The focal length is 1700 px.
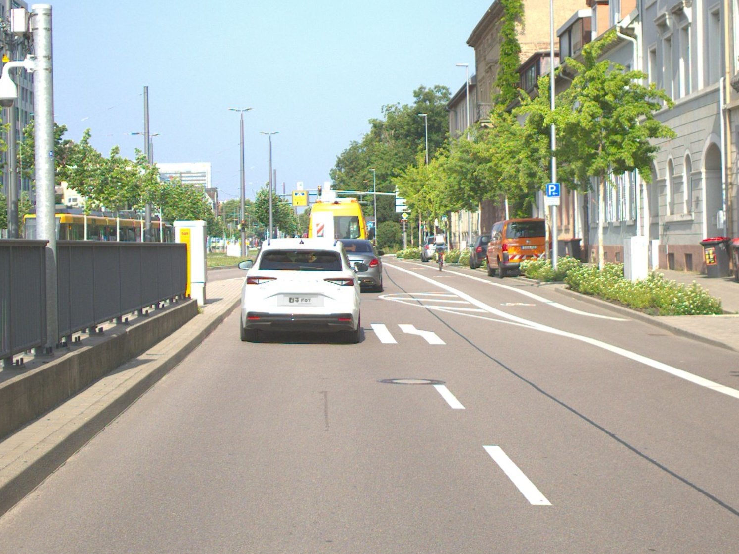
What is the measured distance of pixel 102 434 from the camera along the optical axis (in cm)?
1303

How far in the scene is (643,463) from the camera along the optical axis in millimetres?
12539

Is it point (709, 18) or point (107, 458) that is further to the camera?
point (709, 18)

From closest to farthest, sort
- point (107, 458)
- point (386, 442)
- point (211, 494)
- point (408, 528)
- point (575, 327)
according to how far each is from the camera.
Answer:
point (408, 528)
point (211, 494)
point (107, 458)
point (386, 442)
point (575, 327)

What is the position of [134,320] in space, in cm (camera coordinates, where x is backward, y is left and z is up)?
(-2048, 284, -52)

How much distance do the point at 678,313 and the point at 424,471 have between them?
22.5 m

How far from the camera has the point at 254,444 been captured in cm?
1308

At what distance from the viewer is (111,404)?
14.4 meters

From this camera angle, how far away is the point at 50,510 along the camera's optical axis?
9.74m

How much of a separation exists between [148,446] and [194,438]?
0.55 m

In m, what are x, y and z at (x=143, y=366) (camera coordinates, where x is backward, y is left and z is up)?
(-19.05, 2.53, -0.99)

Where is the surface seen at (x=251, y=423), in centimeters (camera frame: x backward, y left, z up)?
(-1473, 103, -126)

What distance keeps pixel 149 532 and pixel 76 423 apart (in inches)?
158

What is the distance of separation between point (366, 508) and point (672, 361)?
14.2m

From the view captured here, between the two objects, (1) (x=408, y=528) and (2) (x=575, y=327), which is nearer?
(1) (x=408, y=528)

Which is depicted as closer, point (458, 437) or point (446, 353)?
point (458, 437)

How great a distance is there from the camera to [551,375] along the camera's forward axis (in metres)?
20.6

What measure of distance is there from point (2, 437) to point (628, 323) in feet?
74.1

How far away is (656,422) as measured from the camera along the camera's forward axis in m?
15.4

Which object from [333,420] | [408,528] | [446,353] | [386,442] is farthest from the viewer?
[446,353]

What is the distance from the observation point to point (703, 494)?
10.8m

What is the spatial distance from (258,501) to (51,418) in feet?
11.3

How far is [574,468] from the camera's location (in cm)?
1206
